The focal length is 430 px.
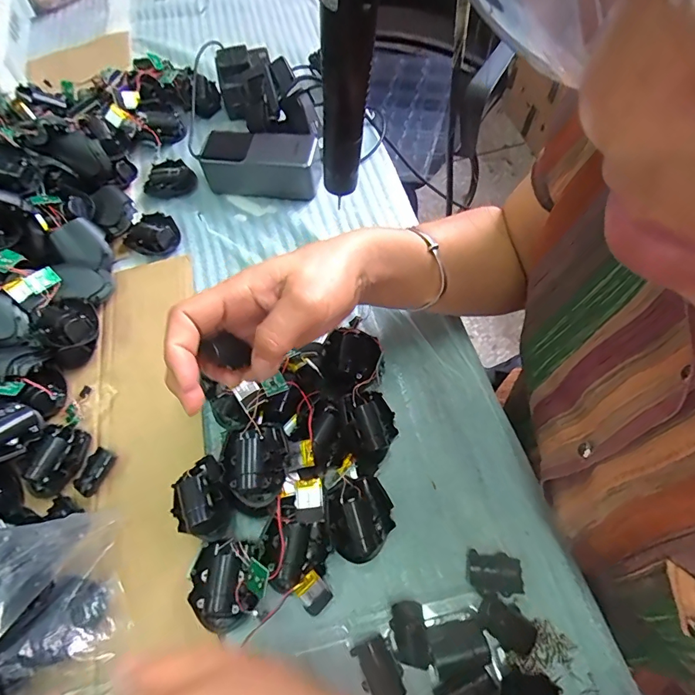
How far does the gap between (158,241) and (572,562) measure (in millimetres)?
489

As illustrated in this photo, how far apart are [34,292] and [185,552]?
29.4 centimetres

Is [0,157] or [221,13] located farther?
[221,13]

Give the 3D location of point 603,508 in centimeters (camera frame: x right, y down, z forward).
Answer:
(14.1, 8.9, 24.0)

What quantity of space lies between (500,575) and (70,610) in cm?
30.8

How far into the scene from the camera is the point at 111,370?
421mm

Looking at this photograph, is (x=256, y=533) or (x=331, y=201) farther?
(x=331, y=201)

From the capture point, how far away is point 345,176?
1.328ft

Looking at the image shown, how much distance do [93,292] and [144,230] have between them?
0.282 ft

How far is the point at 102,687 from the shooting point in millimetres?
299

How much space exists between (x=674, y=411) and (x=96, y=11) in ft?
3.227

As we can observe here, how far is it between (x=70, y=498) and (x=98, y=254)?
9.86 inches

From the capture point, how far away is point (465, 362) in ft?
1.321

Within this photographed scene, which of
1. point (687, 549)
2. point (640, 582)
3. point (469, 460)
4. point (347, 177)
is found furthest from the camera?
point (347, 177)

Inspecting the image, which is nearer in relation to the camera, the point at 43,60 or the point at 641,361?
the point at 641,361

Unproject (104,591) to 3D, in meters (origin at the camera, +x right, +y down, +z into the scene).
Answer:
(-0.179, 0.180, 0.319)

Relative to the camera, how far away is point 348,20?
281 millimetres

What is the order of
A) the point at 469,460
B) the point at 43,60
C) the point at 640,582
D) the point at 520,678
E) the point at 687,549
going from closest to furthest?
the point at 687,549 → the point at 640,582 → the point at 520,678 → the point at 469,460 → the point at 43,60

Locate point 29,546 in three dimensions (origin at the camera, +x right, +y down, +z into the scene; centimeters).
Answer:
(-20.2, 12.6, 27.5)

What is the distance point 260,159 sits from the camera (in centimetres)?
48.3

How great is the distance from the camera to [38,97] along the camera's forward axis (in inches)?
21.83

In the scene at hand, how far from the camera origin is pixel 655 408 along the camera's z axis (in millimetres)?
201

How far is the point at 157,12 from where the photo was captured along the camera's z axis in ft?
2.285
